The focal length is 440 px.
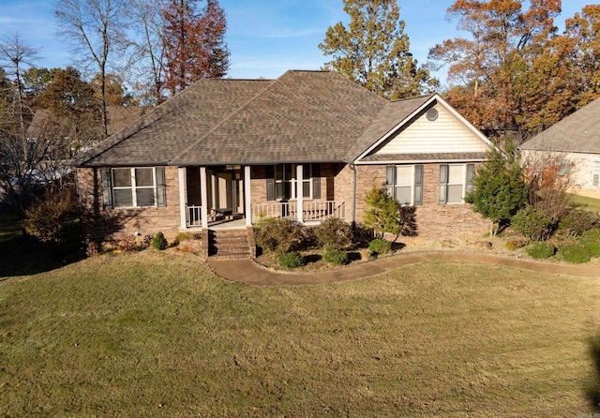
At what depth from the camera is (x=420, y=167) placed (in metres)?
18.9

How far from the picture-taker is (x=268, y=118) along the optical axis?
801 inches

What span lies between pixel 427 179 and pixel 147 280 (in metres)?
12.1

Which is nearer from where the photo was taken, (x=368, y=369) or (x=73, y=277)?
(x=368, y=369)

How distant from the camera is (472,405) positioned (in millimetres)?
7742

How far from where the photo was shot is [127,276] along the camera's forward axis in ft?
48.5

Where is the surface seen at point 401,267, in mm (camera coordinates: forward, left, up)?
(15719, -3635, -2094)

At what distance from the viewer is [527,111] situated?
4269 cm

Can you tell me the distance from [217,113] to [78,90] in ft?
104

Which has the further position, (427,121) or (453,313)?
(427,121)

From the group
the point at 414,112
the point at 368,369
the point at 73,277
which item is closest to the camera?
the point at 368,369

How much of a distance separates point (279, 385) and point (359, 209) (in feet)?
36.7

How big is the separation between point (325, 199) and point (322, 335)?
10915 millimetres

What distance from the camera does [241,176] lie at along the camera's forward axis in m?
20.5

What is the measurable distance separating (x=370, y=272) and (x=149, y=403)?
9.14 meters

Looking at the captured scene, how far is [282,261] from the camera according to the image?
15.6m

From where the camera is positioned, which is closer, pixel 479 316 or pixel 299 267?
pixel 479 316

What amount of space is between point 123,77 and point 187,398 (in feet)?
108

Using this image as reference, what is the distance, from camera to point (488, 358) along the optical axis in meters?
9.40

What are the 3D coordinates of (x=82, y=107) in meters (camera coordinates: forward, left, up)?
(42.53, 20.99, 9.84)

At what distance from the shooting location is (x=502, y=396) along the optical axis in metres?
8.01

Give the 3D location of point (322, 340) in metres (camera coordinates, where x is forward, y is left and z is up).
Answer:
(10.22, -0.53, -3.06)

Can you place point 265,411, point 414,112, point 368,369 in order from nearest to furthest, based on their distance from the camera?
point 265,411
point 368,369
point 414,112
